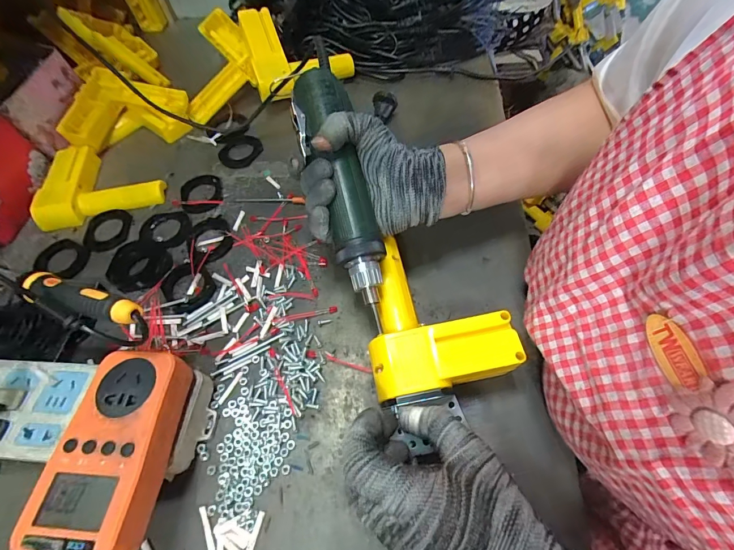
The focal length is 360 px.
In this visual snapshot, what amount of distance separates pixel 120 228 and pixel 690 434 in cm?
52.3

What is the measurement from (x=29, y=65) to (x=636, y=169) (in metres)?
0.723

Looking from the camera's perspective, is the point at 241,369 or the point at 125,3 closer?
the point at 241,369

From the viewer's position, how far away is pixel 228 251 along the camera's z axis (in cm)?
40.3

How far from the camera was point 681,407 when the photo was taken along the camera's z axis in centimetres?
17.0

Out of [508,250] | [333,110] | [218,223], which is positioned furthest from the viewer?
[218,223]

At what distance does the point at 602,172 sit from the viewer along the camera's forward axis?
24.3 cm

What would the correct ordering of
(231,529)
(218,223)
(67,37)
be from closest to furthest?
(231,529), (218,223), (67,37)

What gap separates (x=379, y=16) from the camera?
568 mm

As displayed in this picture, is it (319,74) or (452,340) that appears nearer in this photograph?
(452,340)

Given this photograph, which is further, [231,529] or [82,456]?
[231,529]

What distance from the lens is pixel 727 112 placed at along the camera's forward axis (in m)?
0.162

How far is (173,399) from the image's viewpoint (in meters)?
0.263

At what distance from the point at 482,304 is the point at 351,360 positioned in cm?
13.5

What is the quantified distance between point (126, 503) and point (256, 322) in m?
0.166

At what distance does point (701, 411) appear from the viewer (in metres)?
0.161

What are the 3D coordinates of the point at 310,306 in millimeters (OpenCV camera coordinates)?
(-56, 32, 362)

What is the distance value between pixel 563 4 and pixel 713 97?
178.3cm

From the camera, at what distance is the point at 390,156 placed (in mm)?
304

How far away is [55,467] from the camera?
0.235 meters

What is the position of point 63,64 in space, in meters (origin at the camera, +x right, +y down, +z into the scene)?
(-0.414, -0.288, 0.495)

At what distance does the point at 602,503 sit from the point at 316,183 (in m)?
0.380

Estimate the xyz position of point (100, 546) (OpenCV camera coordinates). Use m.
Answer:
(-0.154, 0.158, 0.210)
